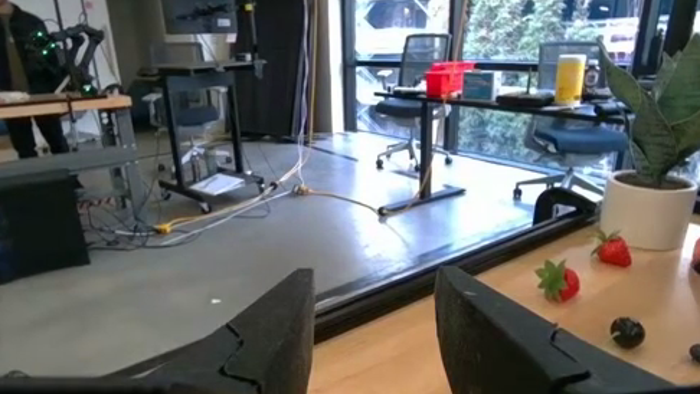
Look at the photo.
By how much does the camera's distance to pixel (484, 171) exceed its distance to pixel (156, 253)? Roughly is fine. Reply in plain English. Answer: Around 1.2 m, I think.
Could you work out the distance between pixel (463, 3) and pixel (516, 380)? Roughly is fine. Reply in plain English. Answer: Close to 4.1 m.
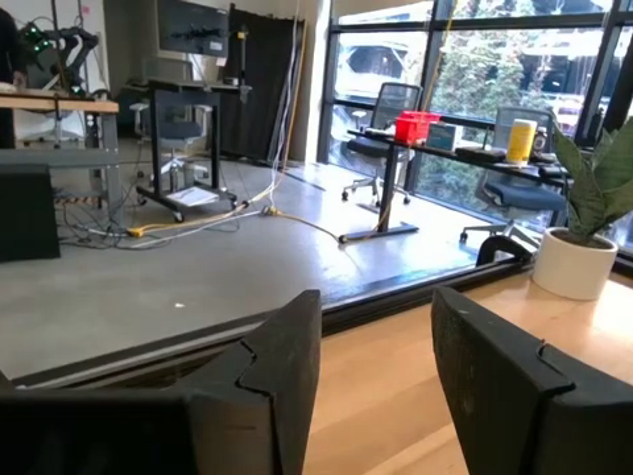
By how much does the camera's distance to pixel (177, 152) exceed its distance to pixel (363, 276)? Roughly is fine. Reply in plain English. Answer: Around 1.2 m, I think.
Could you work out the distance between pixel (336, 288) and pixel (176, 263)? Roughly is fine. Reply in plain English. Answer: Close to 0.9 m.
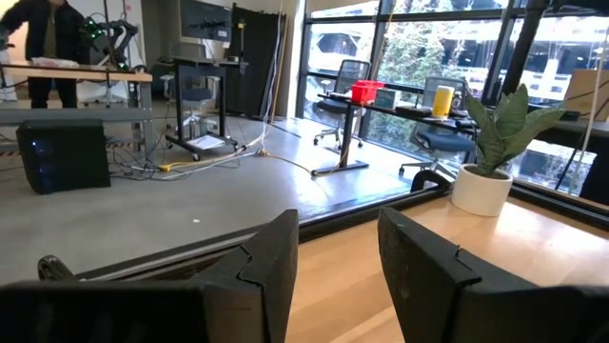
By how much does the camera's distance to pixel (190, 142) exceed its distance to pixel (425, 286)? Roughly is fine. Reply in plain English. Answer: Around 3.0 m, I think.
Could you work out the distance between pixel (80, 48) and pixel (190, 142)? Roughly is fine. Reply in plain English. Answer: Close to 1.2 m.
